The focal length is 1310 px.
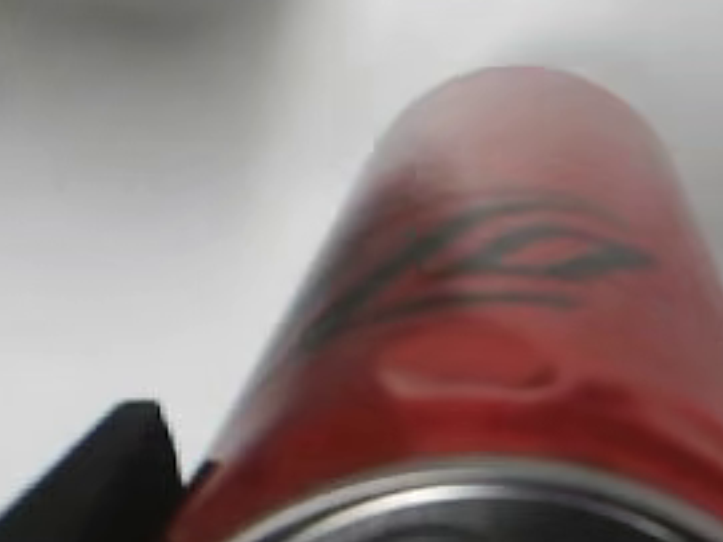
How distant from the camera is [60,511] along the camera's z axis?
0.10 metres

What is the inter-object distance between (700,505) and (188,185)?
0.22 m

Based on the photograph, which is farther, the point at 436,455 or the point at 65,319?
the point at 65,319

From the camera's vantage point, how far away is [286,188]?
0.958ft

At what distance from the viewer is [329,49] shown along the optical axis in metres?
0.28

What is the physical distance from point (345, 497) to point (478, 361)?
0.054 feet

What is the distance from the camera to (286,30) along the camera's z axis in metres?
0.28

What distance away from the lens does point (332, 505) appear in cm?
8.4

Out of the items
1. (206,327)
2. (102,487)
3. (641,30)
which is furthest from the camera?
(206,327)

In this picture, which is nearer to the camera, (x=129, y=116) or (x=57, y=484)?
(x=57, y=484)

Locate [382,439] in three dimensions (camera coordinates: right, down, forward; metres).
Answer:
(0.001, 0.011, 0.087)

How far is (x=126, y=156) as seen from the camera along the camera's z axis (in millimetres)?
296

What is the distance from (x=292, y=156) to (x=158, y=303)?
0.05m

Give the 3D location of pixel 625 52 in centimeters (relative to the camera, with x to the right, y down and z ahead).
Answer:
(5.5, -4.6, 27.0)

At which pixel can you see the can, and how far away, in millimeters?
[502, 364], 94 millimeters

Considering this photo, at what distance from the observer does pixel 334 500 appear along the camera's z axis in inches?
3.29

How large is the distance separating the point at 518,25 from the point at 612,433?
0.20 m

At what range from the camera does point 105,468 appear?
10.5 cm
